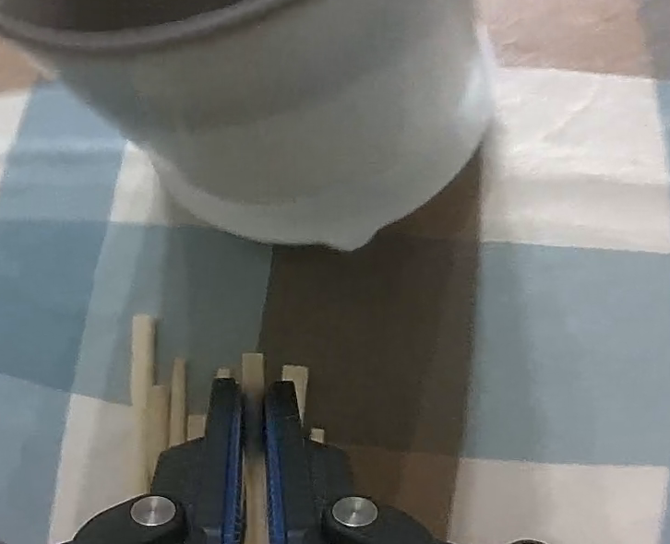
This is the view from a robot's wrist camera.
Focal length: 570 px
- Please tell me the depth of pixel x=616, y=372 as seen from the camera. In centimeters, please. Leave out the unit.
= 14.1
- If I'm looking through this camera, how far away is pixel x=67, y=342? In centimeters, please. Leave out the unit.
= 17.0
- Quick one: pixel x=7, y=53 nearer the lens than pixel x=525, y=431?
= No.
